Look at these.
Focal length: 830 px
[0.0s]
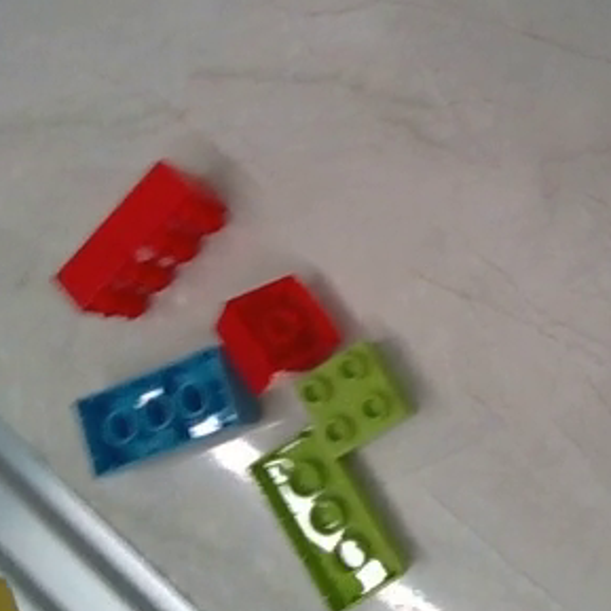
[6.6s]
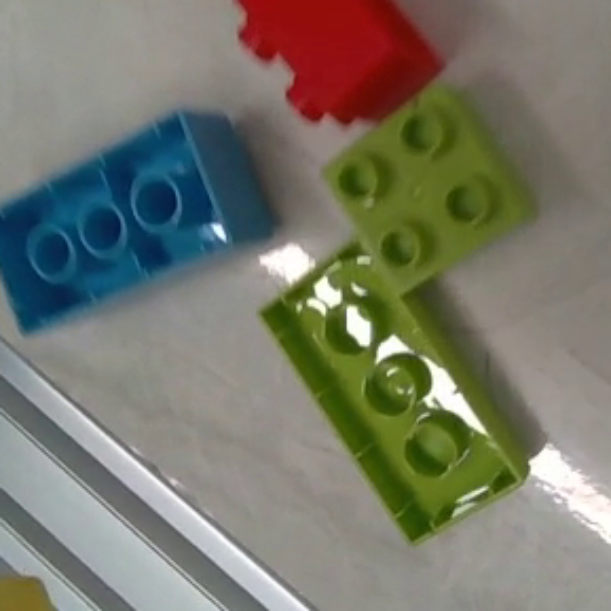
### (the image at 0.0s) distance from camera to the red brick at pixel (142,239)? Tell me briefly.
Approximately 308 millimetres.

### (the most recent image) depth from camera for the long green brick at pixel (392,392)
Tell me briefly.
Roughly 186 millimetres from the viewpoint.

